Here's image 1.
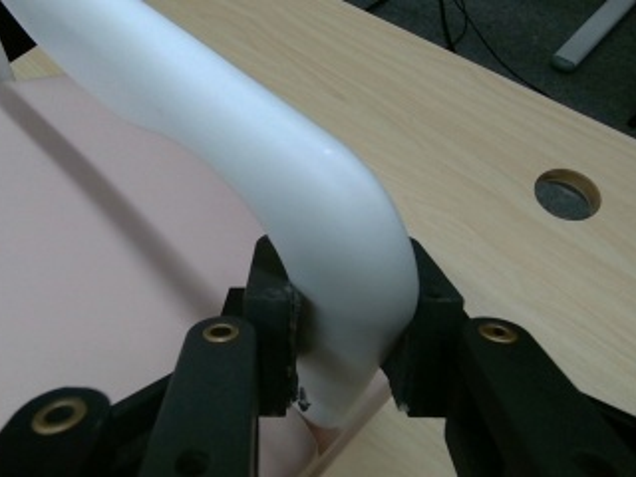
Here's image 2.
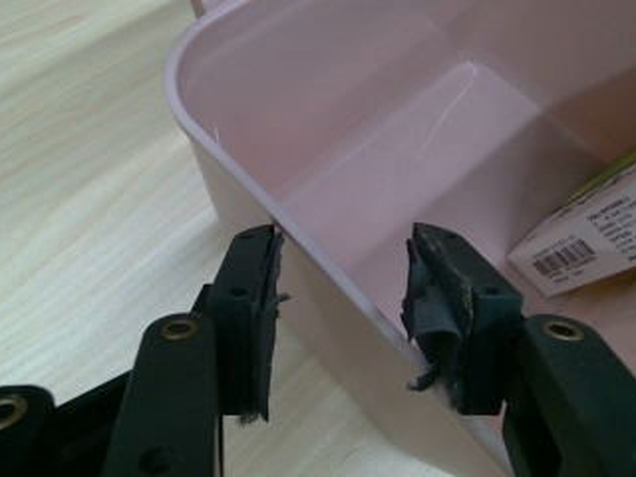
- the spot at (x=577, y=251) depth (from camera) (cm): 19.4
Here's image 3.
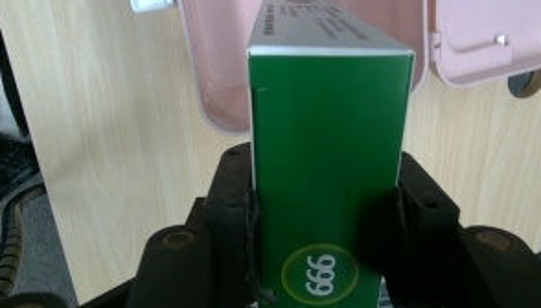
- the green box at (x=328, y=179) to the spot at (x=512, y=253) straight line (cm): 3.5
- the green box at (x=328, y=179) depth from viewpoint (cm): 8.0
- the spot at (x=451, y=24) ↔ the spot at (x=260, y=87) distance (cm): 29.4
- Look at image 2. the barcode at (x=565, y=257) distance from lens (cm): 20.2
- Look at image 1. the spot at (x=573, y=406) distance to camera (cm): 5.9
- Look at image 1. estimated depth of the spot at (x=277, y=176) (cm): 7.4
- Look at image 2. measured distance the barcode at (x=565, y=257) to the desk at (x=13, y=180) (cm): 28.6
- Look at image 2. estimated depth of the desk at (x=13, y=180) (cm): 22.9
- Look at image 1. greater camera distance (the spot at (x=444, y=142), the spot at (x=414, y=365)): spot at (x=444, y=142)
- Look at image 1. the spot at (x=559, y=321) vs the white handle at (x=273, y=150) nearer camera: white handle at (x=273, y=150)
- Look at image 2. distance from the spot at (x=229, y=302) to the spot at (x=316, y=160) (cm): 17.7
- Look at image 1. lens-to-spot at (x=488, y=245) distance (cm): 34.0
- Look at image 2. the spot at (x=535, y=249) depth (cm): 21.3
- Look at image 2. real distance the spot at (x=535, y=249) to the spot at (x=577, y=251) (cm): 2.1
